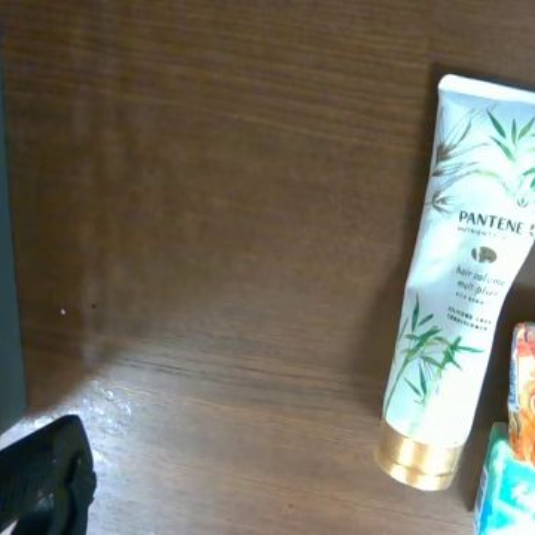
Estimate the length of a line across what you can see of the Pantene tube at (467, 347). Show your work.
Actual size ≈ 21.3 cm
Endpoints: (440, 488), (518, 90)
Size in the image = √((518 - 440)² + (488 - 90)²) = 406 px
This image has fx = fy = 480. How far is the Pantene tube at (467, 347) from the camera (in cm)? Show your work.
Depth = focal length × actual size / size in the image = 480 × 21.3 / 406 = 25.2 cm
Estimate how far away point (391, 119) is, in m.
0.26
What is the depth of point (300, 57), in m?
0.26
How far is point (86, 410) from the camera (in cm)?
33.1
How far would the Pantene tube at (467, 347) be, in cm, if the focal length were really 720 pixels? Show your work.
Depth = focal length × actual size / size in the image = 720 × 21.3 / 406 = 37.8 cm
